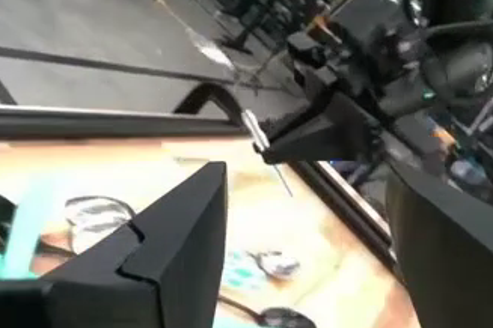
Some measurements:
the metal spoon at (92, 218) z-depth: 0.384 metres.
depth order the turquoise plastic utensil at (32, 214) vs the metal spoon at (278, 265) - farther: The metal spoon.
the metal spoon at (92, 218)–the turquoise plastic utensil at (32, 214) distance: 0.071 metres.
